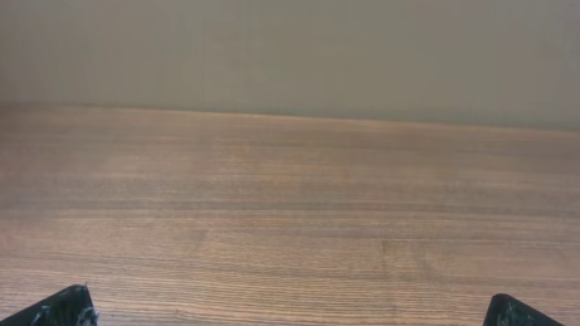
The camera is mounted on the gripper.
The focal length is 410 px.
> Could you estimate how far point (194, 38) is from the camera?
Around 58.9 cm.
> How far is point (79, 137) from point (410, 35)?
Around 47.3 cm.
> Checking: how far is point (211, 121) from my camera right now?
Around 59.9 cm.
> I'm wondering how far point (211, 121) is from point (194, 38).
Around 12.1 cm.
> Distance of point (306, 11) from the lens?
Around 56.6 cm.
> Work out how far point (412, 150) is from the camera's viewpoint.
Around 54.1 cm.
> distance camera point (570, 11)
Around 54.9 cm.
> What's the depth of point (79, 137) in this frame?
Around 54.0 cm.
